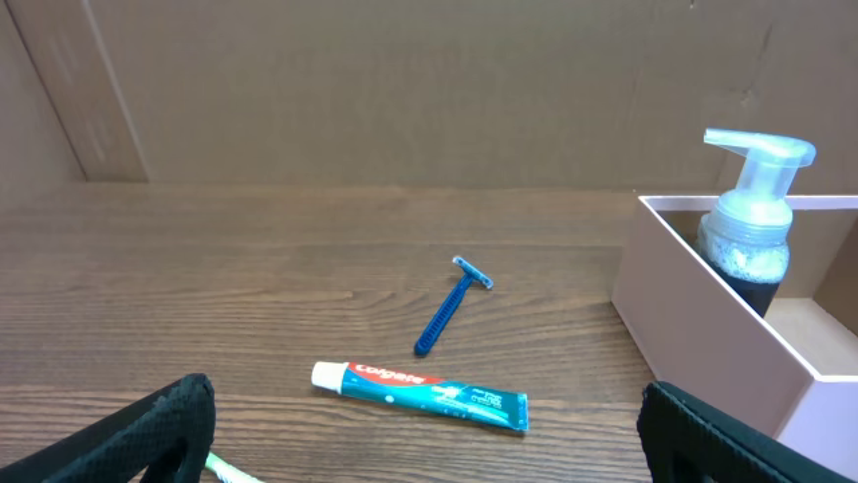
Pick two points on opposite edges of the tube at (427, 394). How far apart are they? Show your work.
Actual span ~ 14.2 cm
Edge pixels: (313, 374), (527, 413)
Span in the image = sqrt((527 - 313)**2 + (413 - 374)**2) = 218 px
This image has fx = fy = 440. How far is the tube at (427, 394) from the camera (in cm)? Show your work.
Depth = focal length * actual span / span in the image = 440 * 14.2 / 218 = 28.7 cm
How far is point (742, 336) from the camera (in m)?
0.222
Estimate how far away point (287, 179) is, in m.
0.618
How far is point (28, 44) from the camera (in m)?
0.537
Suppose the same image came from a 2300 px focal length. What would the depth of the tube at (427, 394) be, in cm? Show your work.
Depth = focal length * actual span / span in the image = 2300 * 14.2 / 218 = 149.8 cm
